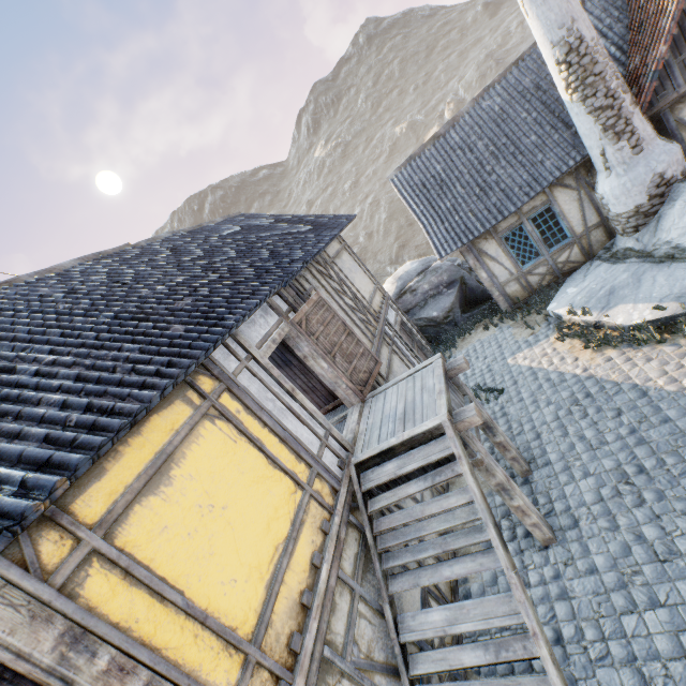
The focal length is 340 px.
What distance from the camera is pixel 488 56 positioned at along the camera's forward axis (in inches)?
2098

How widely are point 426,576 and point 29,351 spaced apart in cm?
535

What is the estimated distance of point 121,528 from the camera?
9.45ft

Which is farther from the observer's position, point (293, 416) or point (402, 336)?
point (402, 336)

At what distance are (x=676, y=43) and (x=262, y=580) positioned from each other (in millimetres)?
12766

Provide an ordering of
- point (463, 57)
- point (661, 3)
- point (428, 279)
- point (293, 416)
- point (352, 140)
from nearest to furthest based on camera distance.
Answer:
1. point (293, 416)
2. point (661, 3)
3. point (428, 279)
4. point (463, 57)
5. point (352, 140)

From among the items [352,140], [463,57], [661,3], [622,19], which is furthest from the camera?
[352,140]

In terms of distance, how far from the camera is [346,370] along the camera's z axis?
6887 millimetres

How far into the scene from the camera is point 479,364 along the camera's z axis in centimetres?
1070

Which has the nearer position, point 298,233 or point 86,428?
point 86,428

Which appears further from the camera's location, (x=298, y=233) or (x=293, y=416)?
(x=298, y=233)

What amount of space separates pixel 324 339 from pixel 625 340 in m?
6.50

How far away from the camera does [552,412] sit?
748 centimetres

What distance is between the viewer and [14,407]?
286 centimetres

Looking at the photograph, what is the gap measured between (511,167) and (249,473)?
10.8 m

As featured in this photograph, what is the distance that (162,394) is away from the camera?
3141 mm

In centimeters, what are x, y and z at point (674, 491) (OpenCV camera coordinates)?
(481, 215, 497)

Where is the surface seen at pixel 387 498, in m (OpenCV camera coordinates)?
(0.64, 2.25, 4.94)

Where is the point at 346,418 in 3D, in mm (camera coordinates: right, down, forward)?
(79, 1583, 7188)

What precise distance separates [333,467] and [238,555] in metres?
2.05

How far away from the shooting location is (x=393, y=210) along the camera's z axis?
154 feet

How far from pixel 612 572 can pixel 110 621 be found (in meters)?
6.00

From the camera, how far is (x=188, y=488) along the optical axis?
347cm
